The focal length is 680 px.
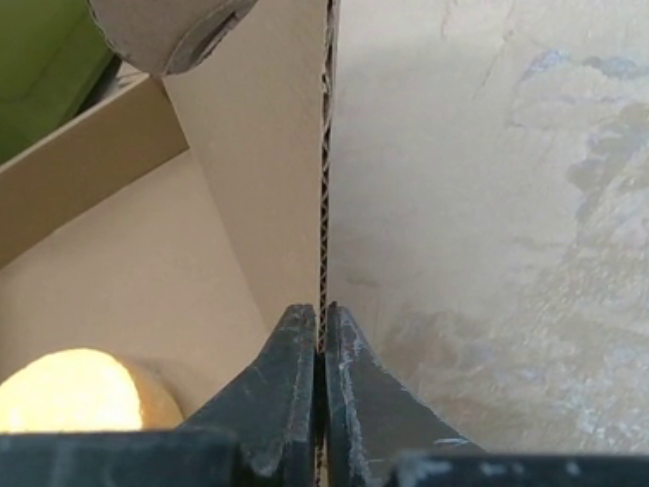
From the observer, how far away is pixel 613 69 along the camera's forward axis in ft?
1.16

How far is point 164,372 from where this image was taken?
1.177 ft

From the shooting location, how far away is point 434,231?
1.121ft

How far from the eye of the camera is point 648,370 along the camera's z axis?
0.27 metres

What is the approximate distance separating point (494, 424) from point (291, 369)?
0.20 metres

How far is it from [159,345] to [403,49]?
9.18 inches

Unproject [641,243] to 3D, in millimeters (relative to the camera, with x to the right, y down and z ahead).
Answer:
(139, 0, 296)

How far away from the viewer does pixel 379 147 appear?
1.274 feet

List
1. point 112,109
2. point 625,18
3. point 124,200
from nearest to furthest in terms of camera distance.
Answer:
1. point 625,18
2. point 112,109
3. point 124,200

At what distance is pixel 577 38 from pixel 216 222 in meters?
0.23

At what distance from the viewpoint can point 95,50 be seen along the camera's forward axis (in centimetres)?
50.5

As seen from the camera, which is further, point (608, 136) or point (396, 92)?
point (396, 92)

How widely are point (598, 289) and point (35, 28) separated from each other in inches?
15.23

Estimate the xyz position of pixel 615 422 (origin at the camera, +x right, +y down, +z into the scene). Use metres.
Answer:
(0.113, 0.069, 0.261)

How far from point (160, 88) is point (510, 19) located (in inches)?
8.58

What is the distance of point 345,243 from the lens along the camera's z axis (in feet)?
1.18

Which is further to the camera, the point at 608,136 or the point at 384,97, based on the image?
the point at 384,97

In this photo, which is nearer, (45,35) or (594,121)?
(594,121)

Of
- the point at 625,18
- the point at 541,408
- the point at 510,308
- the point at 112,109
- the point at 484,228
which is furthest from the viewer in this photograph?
the point at 112,109

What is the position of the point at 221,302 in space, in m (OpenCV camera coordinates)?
(-0.056, 0.032, 0.370)

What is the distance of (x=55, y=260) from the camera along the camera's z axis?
1.454 feet

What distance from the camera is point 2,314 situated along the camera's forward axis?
434 millimetres

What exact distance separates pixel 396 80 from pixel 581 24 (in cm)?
10.9
